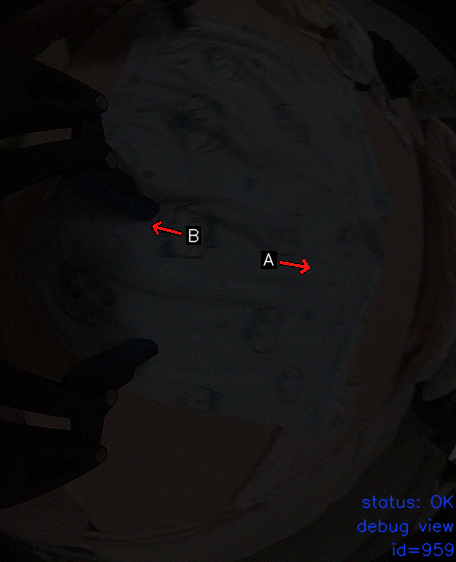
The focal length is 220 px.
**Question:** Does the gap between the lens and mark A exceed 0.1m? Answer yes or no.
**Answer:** Yes.

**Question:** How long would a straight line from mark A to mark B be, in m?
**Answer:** 0.125

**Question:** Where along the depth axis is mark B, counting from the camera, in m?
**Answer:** 0.112

